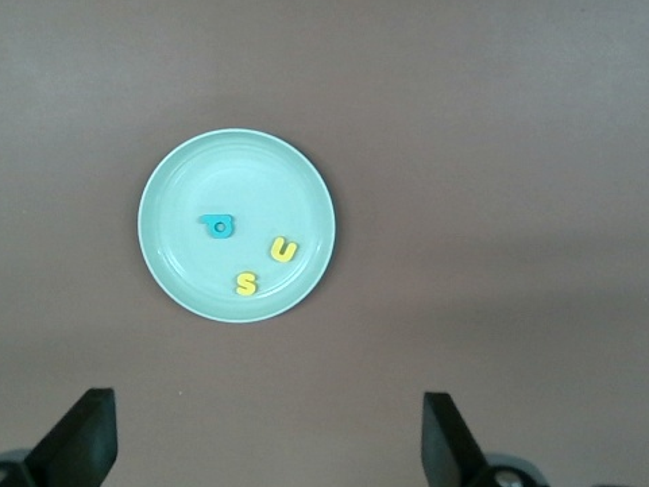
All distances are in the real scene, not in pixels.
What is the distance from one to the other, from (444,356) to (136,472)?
375 millimetres

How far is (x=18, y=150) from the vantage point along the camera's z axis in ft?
1.73

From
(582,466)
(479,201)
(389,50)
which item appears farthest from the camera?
(582,466)

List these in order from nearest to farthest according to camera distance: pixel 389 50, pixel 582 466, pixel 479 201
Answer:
pixel 389 50
pixel 479 201
pixel 582 466

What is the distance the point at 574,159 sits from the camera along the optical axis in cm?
55.2

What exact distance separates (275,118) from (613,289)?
41.1 cm

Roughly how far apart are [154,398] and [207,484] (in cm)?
12.0

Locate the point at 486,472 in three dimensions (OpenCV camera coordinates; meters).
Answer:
(0.034, 0.048, 0.113)

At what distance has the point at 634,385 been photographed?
60.5cm

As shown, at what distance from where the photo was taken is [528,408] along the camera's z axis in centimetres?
60.6

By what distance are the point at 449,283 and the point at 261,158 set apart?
24.3cm

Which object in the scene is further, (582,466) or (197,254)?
(582,466)

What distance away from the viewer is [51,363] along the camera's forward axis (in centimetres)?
57.5

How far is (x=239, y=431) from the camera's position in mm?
599

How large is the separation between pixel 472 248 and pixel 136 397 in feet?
1.33

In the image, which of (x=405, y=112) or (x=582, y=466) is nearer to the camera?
(x=405, y=112)

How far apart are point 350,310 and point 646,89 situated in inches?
15.26

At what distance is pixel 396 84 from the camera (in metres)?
0.53

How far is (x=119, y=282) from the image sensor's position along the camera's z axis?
559mm

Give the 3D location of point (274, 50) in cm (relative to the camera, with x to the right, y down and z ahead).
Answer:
(-5.1, -19.6, 51.8)

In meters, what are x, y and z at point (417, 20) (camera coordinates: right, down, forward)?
(0.094, -0.225, 0.518)

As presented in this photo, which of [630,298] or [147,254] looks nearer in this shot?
[147,254]

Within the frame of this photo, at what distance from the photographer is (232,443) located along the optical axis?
60.1cm
